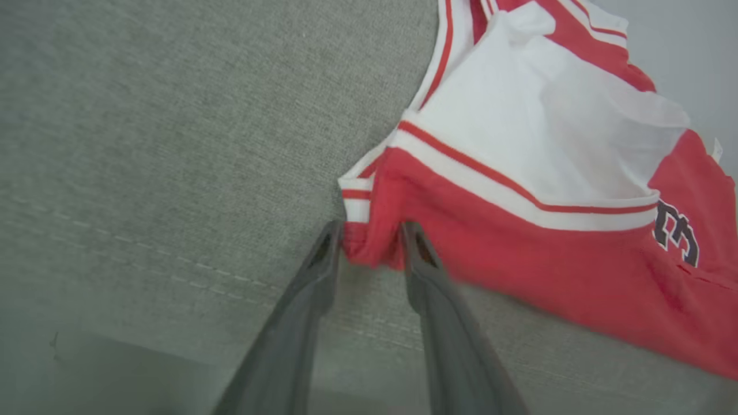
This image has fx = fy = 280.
The camera is separated from pixel (230, 232) by 105 mm.
The camera is separated from pixel (260, 86) by 105 mm.
The camera is separated from pixel (180, 201) by 98 mm.
The camera is separated from pixel (579, 42) by 157 mm.
The camera is separated from pixel (62, 16) by 80 mm.
The camera is separated from pixel (203, 15) by 95 mm.
